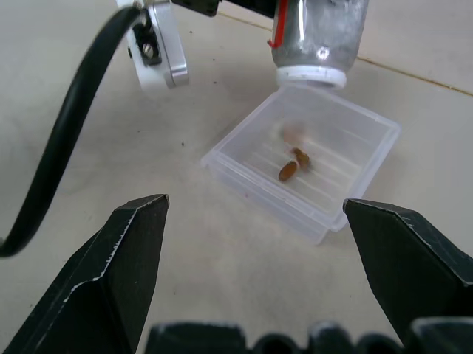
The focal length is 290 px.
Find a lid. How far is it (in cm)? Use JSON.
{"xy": [312, 75], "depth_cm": 16.5}
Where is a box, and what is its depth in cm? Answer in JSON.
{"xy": [347, 140], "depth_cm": 23.8}
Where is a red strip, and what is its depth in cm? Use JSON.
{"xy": [281, 40], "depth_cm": 16.8}
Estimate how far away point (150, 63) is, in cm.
13.8
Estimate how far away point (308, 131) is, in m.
0.25
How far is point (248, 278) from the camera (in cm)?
17.8
